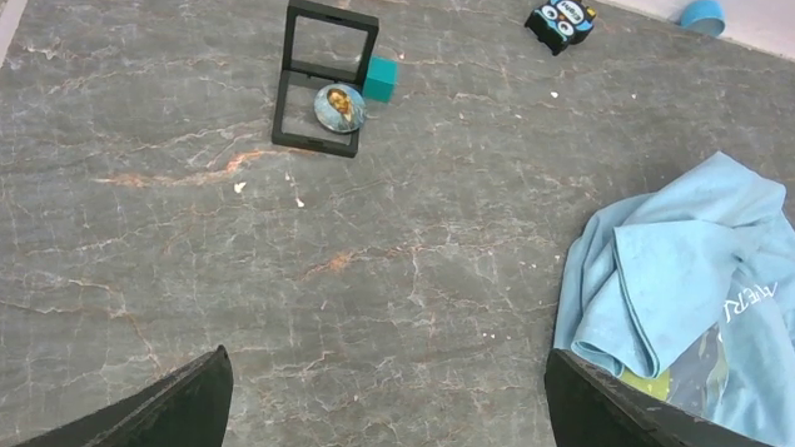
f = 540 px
Q: Find a teal cube. Give the pixel, then the depth in centimetres.
A: 381,78, 45.8 cm
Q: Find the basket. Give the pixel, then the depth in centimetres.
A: Basket not found
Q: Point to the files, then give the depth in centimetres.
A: Files not found
